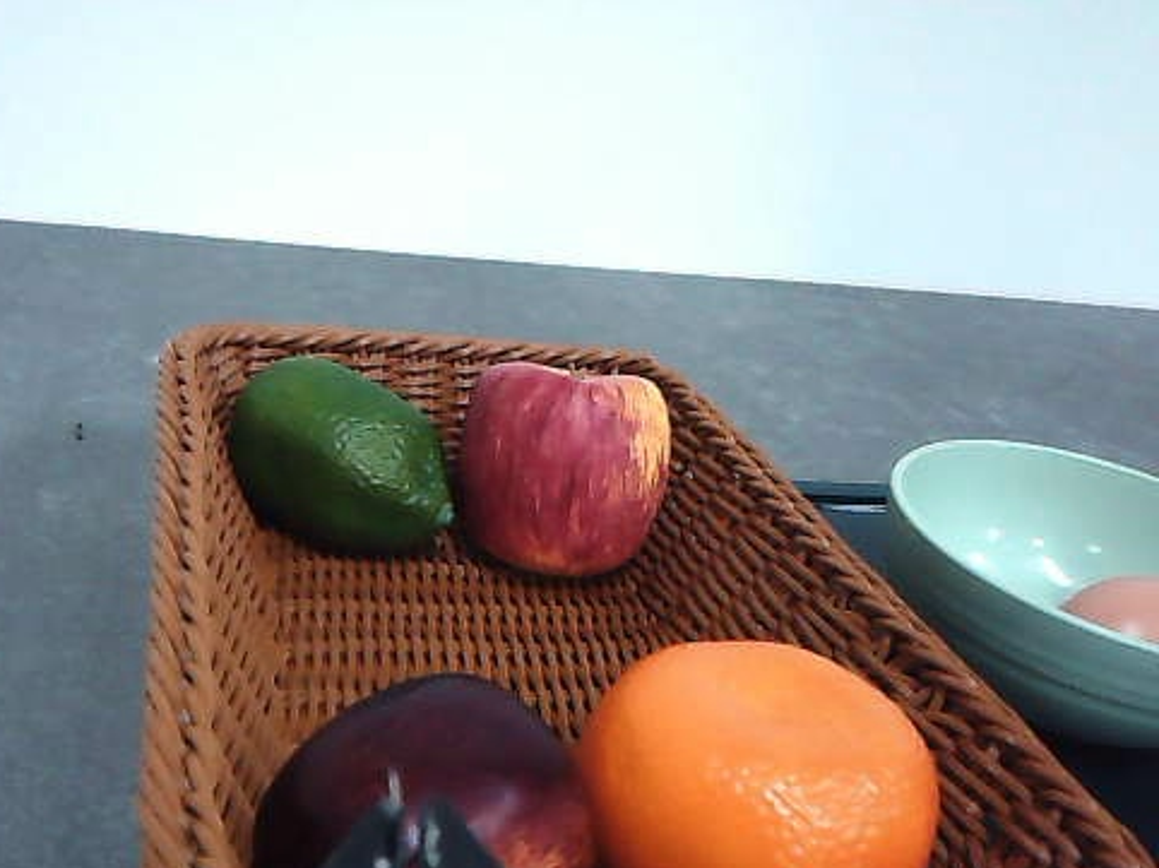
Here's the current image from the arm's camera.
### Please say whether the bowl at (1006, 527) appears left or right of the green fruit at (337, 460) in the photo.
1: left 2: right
2

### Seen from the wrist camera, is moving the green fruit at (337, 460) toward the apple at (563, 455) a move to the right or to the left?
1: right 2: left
1

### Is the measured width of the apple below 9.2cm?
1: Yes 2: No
1

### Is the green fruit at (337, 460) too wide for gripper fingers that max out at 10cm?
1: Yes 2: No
2

